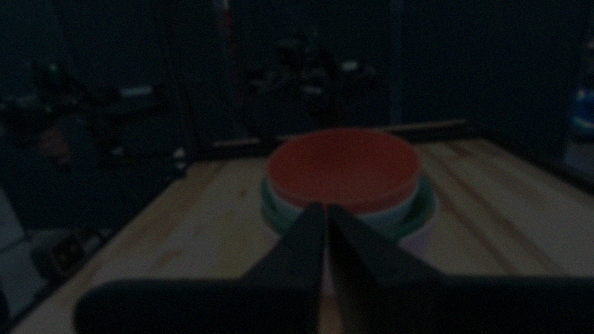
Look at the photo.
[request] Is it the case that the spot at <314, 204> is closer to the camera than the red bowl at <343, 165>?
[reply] yes
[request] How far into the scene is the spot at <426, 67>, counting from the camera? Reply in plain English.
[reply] The z-distance from the camera to the spot at <426, 67> is 50.7 inches.
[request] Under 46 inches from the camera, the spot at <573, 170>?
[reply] yes
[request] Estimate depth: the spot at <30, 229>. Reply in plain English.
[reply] The distance between the lens and the spot at <30, 229> is 69.4 inches.
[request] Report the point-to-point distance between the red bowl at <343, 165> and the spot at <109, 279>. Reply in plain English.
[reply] A straight line from the red bowl at <343, 165> to the spot at <109, 279> would be 12.9 inches long.
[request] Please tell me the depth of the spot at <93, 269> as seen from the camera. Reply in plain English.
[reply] The depth of the spot at <93, 269> is 15.8 inches.
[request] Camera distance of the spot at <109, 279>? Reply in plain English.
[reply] Measured from the camera, the spot at <109, 279> is 14.8 inches away.
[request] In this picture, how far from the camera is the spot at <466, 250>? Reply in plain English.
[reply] In camera coordinates, the spot at <466, 250> has a depth of 13.9 inches.
